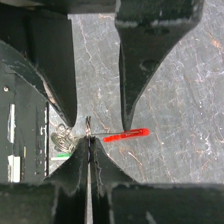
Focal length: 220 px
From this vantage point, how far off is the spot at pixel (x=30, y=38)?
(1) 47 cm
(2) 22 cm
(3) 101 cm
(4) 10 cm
4
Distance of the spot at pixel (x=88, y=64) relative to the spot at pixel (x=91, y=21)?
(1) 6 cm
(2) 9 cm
2
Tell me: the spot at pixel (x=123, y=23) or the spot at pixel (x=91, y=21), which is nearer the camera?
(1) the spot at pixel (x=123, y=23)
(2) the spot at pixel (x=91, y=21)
1
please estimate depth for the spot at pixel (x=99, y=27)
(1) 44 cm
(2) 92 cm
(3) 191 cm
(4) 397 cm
1
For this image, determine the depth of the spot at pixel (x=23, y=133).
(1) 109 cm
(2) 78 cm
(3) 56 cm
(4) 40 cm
4
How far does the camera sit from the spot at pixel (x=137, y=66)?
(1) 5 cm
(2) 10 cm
2
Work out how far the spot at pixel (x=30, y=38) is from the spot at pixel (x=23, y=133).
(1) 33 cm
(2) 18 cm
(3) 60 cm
1
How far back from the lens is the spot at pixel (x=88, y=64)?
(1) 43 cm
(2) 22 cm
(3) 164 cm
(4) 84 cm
1
